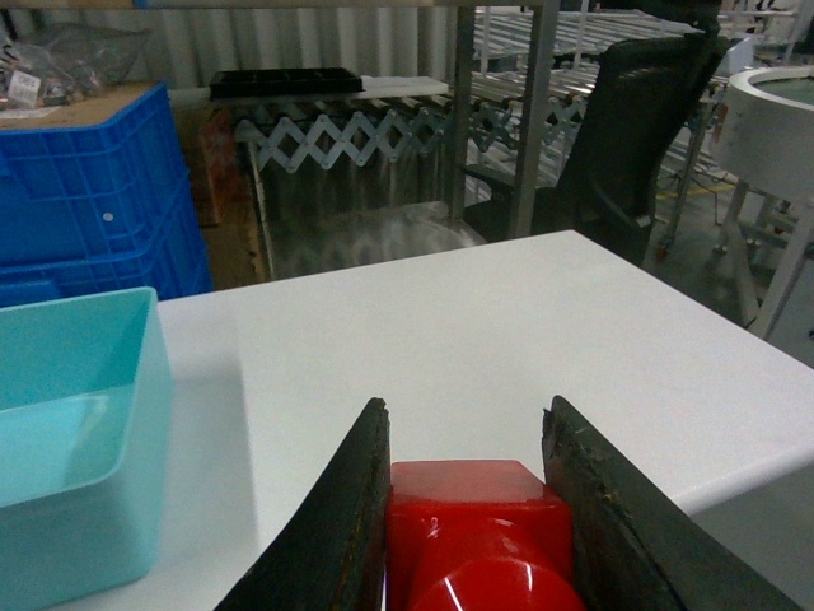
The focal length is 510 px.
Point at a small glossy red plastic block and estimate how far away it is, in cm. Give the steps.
Pixel: (478, 533)
Endpoints: (387, 535), (571, 535)
Span in the image = 571 − 387 = 184 px
True span ≈ 2.9 cm
Depth = focal length × true span ÷ span in the image = 510 × 2.9 ÷ 184 = 8.0 cm
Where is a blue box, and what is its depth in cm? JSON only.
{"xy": [85, 385], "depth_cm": 48.5}
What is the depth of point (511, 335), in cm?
59.8
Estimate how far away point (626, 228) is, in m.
1.356
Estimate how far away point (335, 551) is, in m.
0.062
